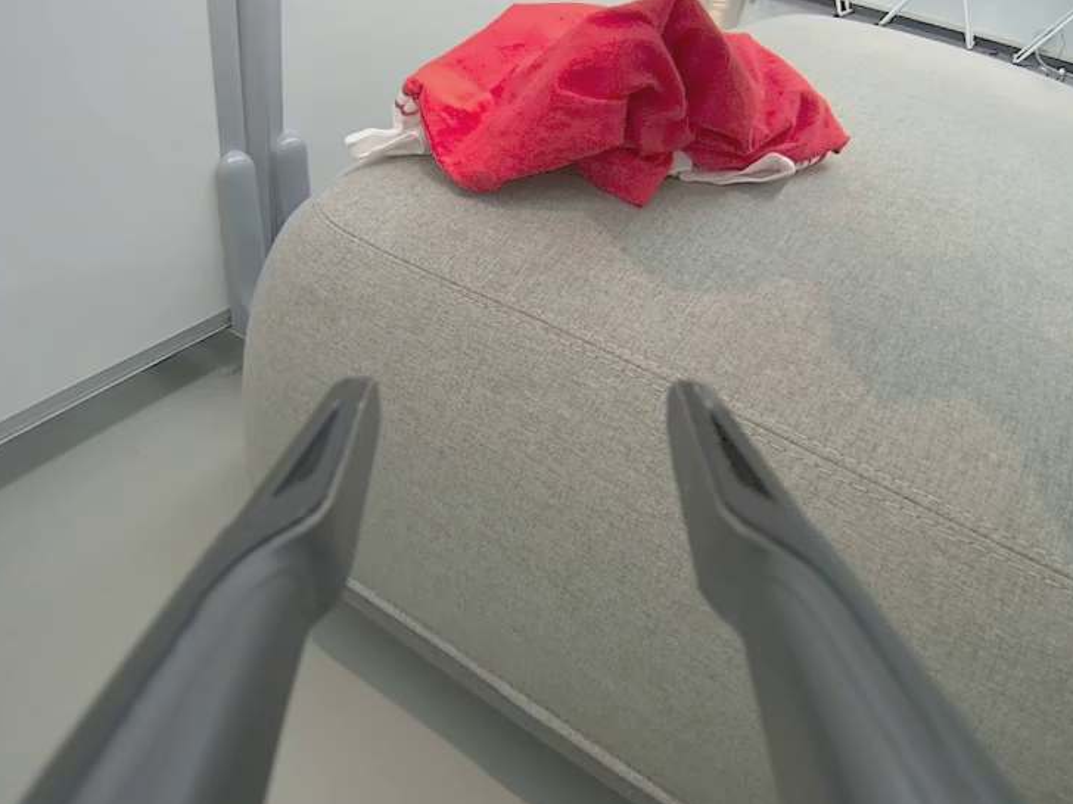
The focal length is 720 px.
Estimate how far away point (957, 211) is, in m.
0.412
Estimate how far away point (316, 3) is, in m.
0.658
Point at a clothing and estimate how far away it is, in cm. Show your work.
Position in the image: (596, 87)
Opposite edges: (584, 4), (602, 187)
Size in pixels = √((602 - 584)² + (187 - 4)²) = 184 px
True size ≈ 8.9 cm
Distance = focal length × true size / size in pixels = 720 × 8.9 / 184 = 34.8 cm
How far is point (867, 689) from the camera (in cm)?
6.1
